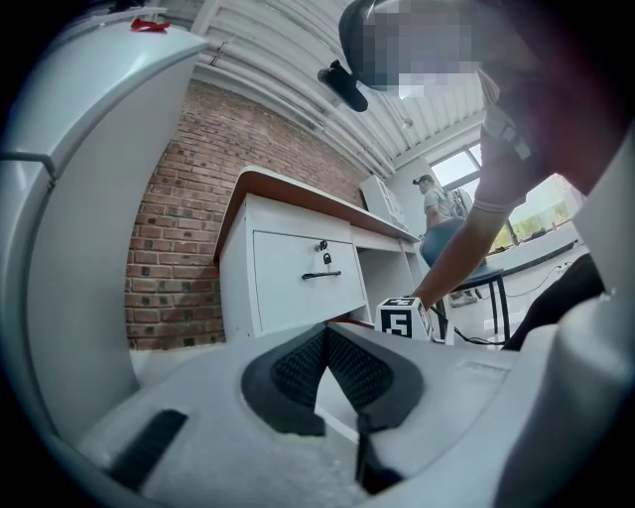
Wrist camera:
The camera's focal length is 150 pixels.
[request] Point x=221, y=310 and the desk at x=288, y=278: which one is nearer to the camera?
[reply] the desk at x=288, y=278
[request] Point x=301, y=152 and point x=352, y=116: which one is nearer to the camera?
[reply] point x=301, y=152
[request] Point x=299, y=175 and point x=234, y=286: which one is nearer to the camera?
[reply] point x=234, y=286
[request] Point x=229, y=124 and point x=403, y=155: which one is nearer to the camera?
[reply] point x=229, y=124
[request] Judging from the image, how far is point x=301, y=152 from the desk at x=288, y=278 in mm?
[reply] 1589 millimeters
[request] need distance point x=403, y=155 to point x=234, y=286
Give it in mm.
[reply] 3717 millimeters
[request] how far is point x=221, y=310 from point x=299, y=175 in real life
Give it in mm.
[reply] 1203 millimeters
